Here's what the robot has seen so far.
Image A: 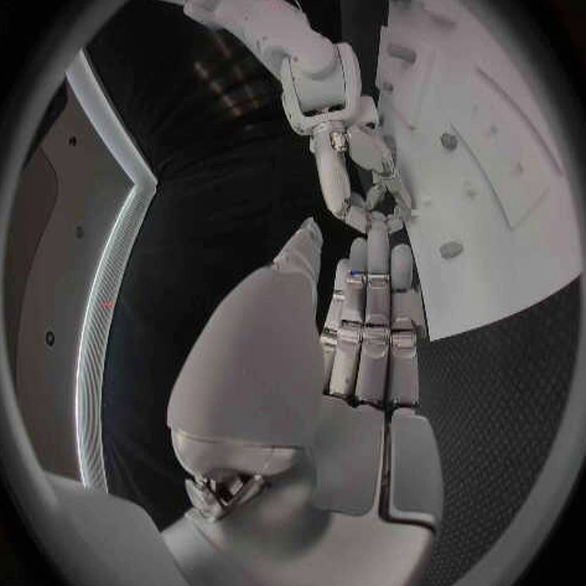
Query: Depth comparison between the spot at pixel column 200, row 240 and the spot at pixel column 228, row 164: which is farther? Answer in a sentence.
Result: Between the spot at pixel column 200, row 240 and the spot at pixel column 228, row 164, the more distant from the lens is the spot at pixel column 228, row 164.
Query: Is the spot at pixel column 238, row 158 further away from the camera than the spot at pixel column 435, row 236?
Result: Yes.
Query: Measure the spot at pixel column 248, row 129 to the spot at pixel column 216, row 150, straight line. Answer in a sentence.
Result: A string stretched from the spot at pixel column 248, row 129 to the spot at pixel column 216, row 150 would measure 331 mm.
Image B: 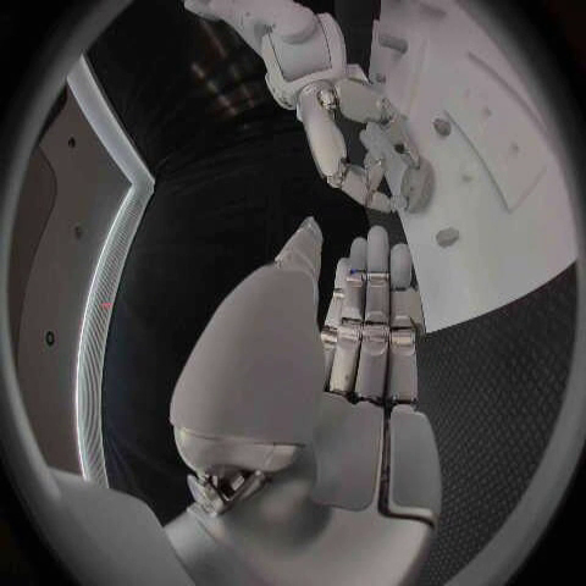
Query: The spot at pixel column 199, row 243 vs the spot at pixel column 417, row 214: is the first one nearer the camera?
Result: No.
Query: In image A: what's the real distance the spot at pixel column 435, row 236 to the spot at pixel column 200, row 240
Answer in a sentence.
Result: The distance of the spot at pixel column 435, row 236 from the spot at pixel column 200, row 240 is about 1092 mm.
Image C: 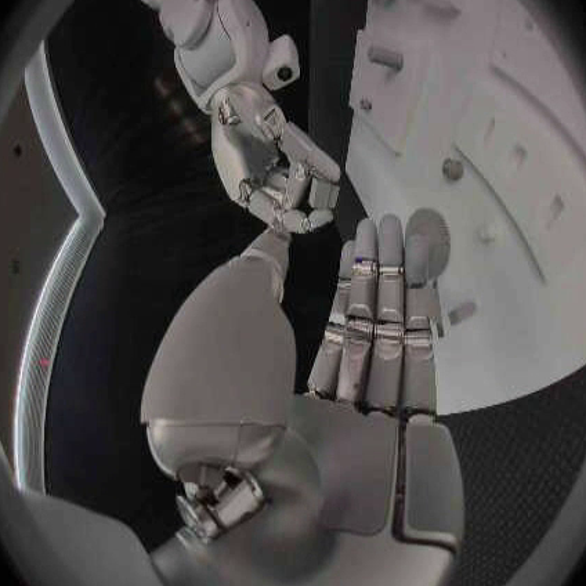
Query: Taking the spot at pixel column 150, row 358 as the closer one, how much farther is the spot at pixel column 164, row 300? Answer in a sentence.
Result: The distance from the camera to the spot at pixel column 164, row 300 exceeds that to the spot at pixel column 150, row 358 by 135 mm.
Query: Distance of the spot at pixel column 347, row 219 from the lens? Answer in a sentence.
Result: The camera sees the spot at pixel column 347, row 219 at a depth of 399 mm.
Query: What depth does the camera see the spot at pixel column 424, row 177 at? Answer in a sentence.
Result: The range from the camera to the spot at pixel column 424, row 177 is 154 mm.
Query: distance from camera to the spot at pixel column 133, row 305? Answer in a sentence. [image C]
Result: Seen from the camera, the spot at pixel column 133, row 305 lies at a depth of 771 mm.
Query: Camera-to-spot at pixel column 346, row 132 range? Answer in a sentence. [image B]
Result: In camera coordinates, the spot at pixel column 346, row 132 has a depth of 447 mm.
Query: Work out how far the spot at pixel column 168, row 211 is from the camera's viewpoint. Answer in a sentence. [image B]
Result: The depth of the spot at pixel column 168, row 211 is 1054 mm.
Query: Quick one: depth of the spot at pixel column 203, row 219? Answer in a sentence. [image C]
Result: The z-distance from the camera to the spot at pixel column 203, row 219 is 1043 mm.
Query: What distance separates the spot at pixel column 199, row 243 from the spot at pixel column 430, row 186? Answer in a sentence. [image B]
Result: The vector from the spot at pixel column 199, row 243 to the spot at pixel column 430, row 186 has a length of 1042 mm.
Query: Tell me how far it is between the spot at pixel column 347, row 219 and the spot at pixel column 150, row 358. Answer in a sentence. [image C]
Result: A string stretched from the spot at pixel column 347, row 219 to the spot at pixel column 150, row 358 would measure 851 mm.
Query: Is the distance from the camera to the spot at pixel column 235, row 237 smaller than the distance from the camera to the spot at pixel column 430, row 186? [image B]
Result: No.
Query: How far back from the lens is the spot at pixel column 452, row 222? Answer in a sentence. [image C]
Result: From where the picture was taken, the spot at pixel column 452, row 222 is about 132 mm away.
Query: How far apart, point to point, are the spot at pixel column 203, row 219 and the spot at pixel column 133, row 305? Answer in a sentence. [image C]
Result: The spot at pixel column 203, row 219 and the spot at pixel column 133, row 305 sit about 569 mm from each other.
